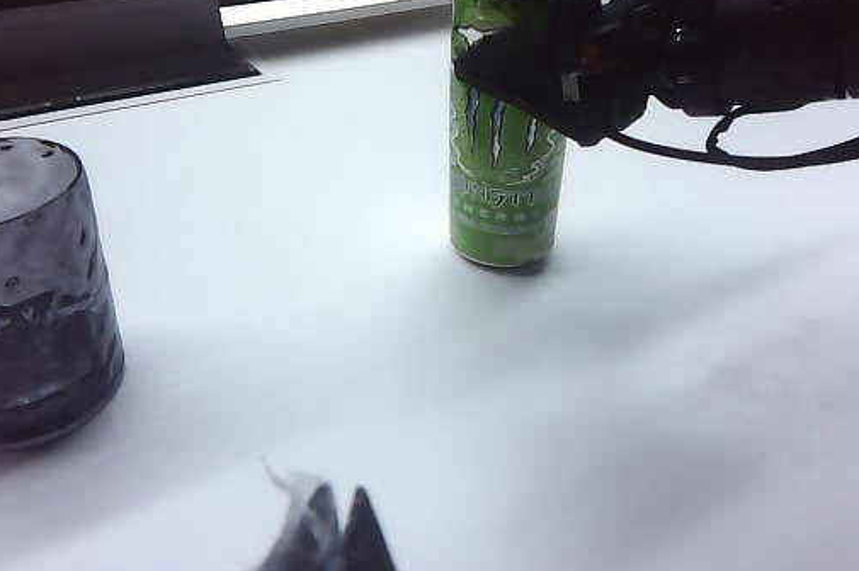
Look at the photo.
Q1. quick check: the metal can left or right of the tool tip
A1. That's right.

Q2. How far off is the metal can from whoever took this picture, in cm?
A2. About 36.3 cm from the camera.

